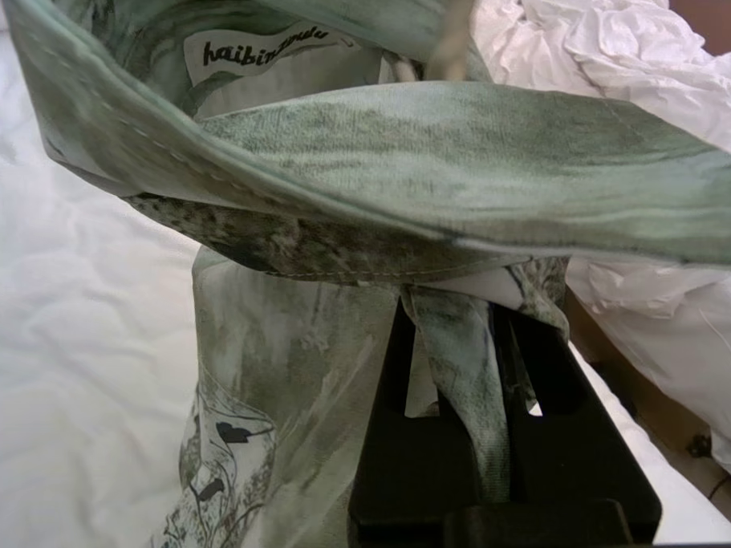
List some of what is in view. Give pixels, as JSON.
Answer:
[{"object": "shirt", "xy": [414, 148]}]

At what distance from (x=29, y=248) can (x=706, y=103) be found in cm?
106.1

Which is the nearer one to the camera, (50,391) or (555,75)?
(50,391)

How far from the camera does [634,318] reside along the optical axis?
1.00 metres

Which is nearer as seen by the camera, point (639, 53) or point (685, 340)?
point (685, 340)

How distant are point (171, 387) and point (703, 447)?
1313 millimetres

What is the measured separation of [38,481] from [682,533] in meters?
0.54

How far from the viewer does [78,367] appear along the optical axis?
0.45 meters

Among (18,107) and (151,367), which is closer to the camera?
(151,367)

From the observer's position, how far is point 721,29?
2.00m

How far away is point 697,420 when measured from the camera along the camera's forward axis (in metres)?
1.26

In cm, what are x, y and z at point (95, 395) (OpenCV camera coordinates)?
(-21.5, 9.8, 43.6)

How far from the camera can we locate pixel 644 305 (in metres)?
0.94

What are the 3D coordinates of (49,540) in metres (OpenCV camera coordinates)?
(-0.208, 0.176, 0.360)

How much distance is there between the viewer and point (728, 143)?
0.91 metres

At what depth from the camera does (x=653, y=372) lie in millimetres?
1027

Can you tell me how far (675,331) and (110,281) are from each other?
37.33 inches

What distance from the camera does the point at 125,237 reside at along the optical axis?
0.55 metres
